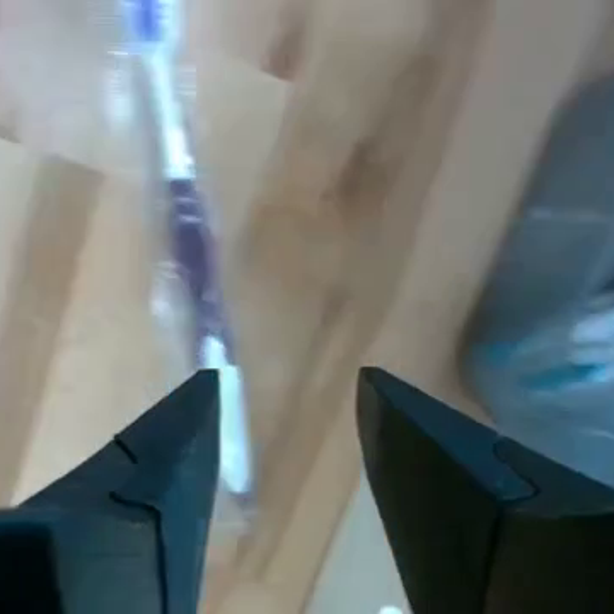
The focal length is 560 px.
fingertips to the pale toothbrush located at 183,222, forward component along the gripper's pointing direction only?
0.07 m
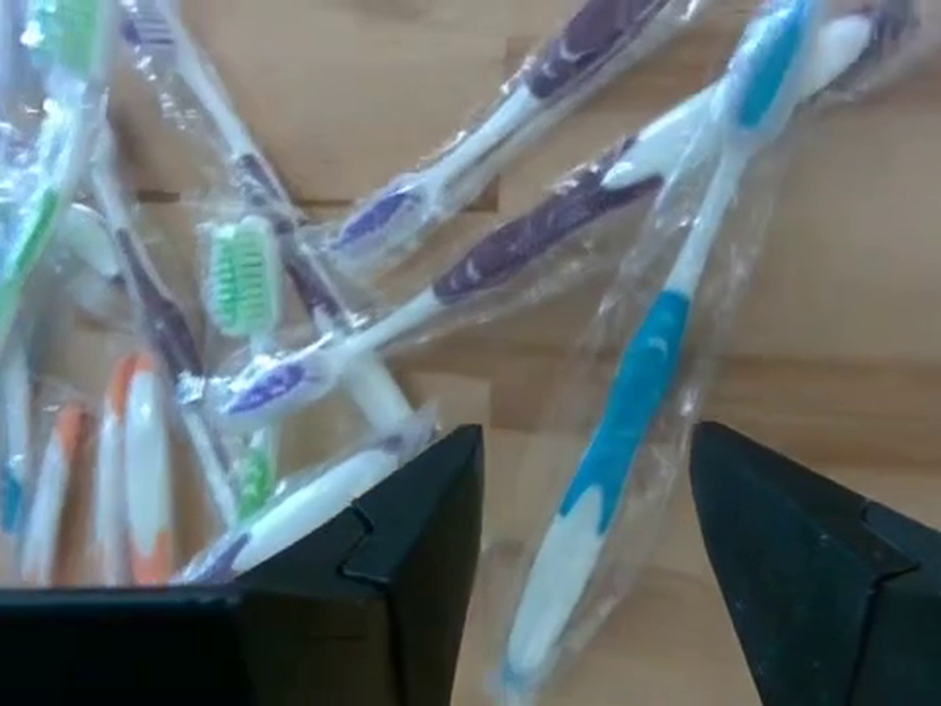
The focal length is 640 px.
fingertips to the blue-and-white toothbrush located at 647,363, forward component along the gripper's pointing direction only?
0.04 m
